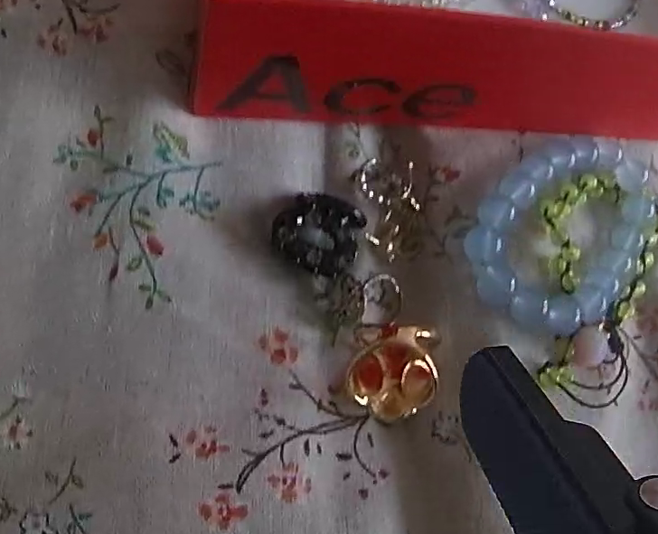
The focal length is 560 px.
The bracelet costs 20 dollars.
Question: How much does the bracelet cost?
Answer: The bracelet costs 20 dollars.

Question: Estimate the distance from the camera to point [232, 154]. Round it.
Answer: It's roughly 19 centimeters from the lens.

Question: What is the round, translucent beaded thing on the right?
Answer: A bracelet.

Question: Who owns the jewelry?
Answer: Can't tell from the photo.

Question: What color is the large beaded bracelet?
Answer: The large beaded bracelet is light blue.

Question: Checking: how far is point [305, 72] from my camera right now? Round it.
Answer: 17 centimeters from the camera.

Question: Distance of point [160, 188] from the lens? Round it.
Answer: I'd estimate 17 centimeters.

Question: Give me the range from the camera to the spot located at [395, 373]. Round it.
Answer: 18 centimeters, roughly.

